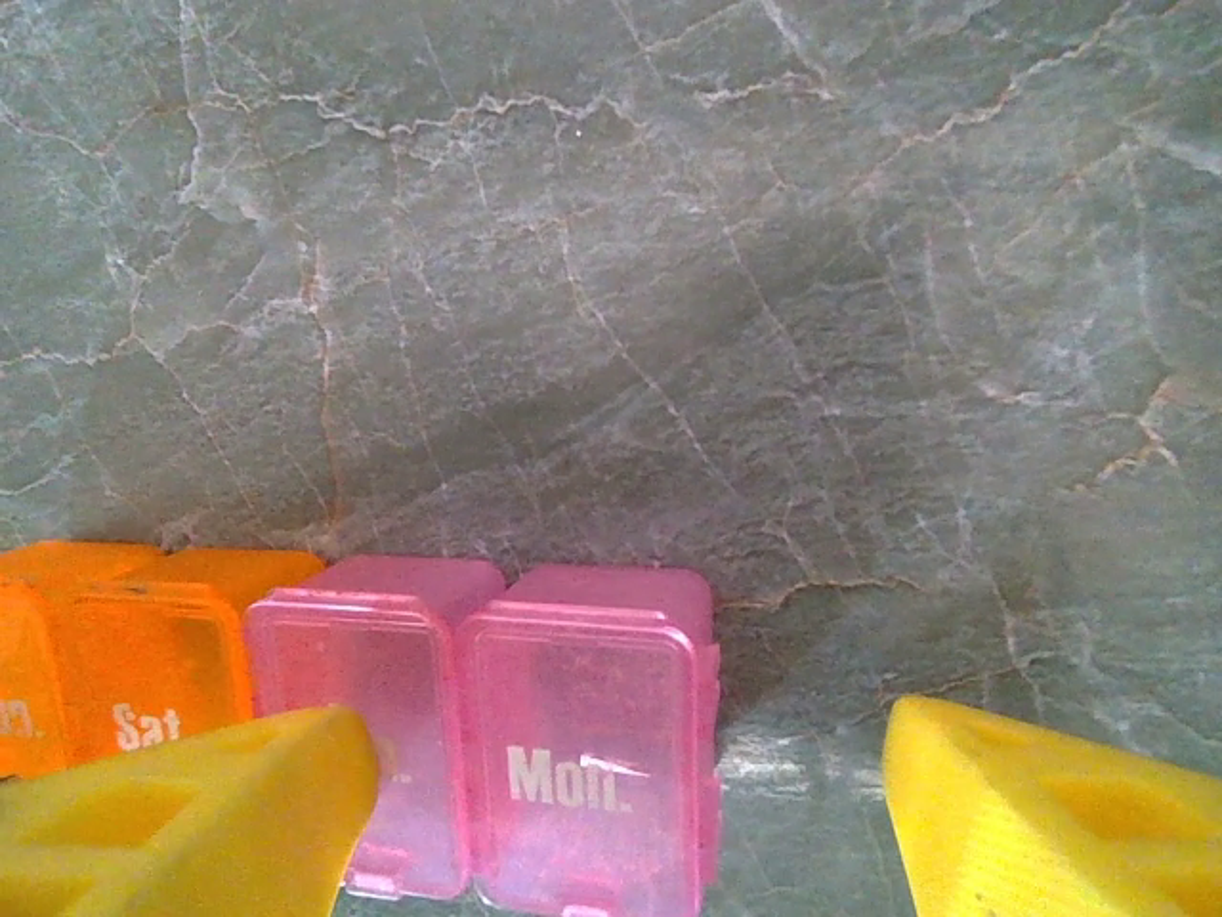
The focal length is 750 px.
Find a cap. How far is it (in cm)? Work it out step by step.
Pixel: (592, 660)
Edge pixels: (468, 741), (713, 741)
Apparent span = 713 - 468 = 245 px
Physical span ≈ 2.9 cm
Depth = focal length · physical span / apparent span = 750 · 2.9 / 245 = 8.9 cm
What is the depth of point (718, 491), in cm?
9.8
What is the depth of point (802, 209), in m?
0.090
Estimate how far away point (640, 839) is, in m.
0.089
